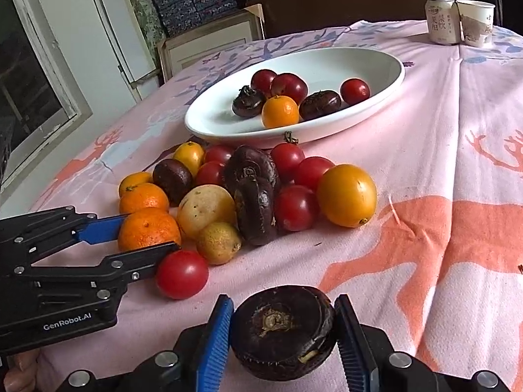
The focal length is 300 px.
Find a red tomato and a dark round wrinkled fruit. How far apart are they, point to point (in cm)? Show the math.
Red tomato: pixel (183, 272), depth ≈ 16.8 cm
Dark round wrinkled fruit: pixel (283, 336), depth ≈ 10.4 cm
Difference across the image ≈ 6.0 cm
Depth difference = 16.8 - 10.4 = 6.4 cm
Straight-line distance = √(difference across the image² + depth difference²) = √(6.0² + 6.4²) = 8.8 cm
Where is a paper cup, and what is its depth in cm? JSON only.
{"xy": [477, 15], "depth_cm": 33.8}
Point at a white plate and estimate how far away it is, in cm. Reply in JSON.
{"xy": [324, 68], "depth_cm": 38.2}
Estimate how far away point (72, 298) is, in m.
0.121
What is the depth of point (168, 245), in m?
0.182
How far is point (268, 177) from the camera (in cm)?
21.3
